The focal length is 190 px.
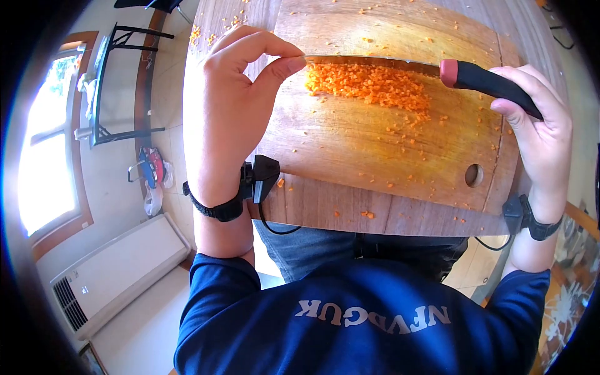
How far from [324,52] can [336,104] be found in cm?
6.8

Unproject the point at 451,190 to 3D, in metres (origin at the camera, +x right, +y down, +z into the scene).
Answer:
(0.155, 0.005, 0.188)

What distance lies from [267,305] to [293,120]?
0.243 m

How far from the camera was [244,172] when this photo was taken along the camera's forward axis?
0.682 feet

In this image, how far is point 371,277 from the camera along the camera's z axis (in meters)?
0.302

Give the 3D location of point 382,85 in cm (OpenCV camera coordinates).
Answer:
(6.7, -10.6, 17.6)

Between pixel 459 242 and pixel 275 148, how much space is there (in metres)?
0.405

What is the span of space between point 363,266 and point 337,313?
135mm

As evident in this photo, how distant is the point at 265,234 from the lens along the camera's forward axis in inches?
17.99

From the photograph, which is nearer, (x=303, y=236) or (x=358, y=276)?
(x=358, y=276)

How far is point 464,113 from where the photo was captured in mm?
160

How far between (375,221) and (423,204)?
0.069 m

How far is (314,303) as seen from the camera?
0.767ft

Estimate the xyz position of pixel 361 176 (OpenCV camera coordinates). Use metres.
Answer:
(0.048, -0.011, 0.212)

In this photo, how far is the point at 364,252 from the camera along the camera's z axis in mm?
384

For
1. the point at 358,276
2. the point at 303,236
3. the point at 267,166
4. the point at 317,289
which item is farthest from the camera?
the point at 303,236

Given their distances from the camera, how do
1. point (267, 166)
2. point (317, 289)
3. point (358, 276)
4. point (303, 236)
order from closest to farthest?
point (267, 166), point (317, 289), point (358, 276), point (303, 236)

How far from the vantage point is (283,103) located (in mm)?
210

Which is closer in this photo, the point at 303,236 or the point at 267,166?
the point at 267,166

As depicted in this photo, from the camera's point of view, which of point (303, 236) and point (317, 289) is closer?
point (317, 289)

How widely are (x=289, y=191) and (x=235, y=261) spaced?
0.503ft

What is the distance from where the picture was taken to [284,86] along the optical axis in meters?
0.203

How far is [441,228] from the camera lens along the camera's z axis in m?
0.222
